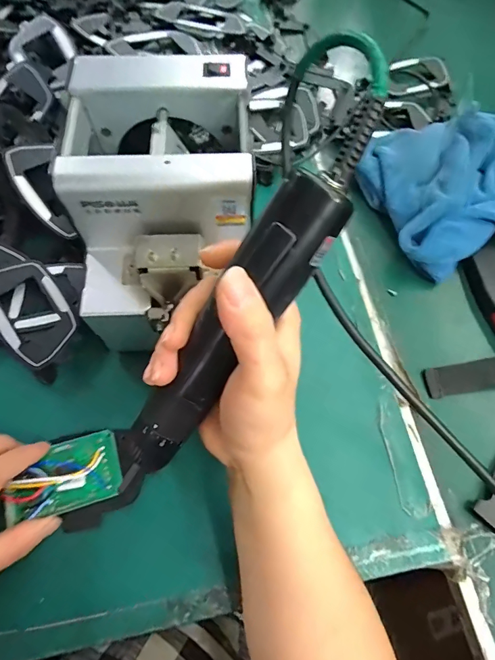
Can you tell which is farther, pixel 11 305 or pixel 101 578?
pixel 11 305

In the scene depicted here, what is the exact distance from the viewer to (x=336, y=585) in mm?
237

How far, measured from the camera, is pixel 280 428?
0.211m

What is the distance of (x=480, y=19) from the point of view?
0.565 metres

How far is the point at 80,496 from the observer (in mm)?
300

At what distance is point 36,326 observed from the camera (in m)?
0.349

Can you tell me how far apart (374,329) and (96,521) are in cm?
27.7

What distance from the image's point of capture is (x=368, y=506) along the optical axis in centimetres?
31.4

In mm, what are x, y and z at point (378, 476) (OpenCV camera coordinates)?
(104, 116, 321)

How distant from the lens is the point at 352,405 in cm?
33.4

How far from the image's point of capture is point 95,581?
11.93 inches

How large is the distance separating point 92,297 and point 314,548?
218 mm

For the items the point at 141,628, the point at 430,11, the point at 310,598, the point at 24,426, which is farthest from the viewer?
the point at 430,11

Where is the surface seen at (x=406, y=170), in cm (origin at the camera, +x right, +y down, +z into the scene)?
(15.6, -15.6, 39.6)

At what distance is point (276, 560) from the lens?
9.01 inches

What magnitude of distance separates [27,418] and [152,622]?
18.0 cm

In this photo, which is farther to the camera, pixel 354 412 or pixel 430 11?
pixel 430 11

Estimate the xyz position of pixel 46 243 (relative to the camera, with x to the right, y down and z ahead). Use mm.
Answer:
(-208, -89, 418)

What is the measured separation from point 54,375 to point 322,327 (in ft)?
0.742

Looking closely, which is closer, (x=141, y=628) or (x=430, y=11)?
(x=141, y=628)

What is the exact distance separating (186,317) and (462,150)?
33.3 centimetres

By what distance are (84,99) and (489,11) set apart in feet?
2.005

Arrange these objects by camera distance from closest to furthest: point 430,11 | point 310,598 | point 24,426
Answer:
point 310,598
point 24,426
point 430,11
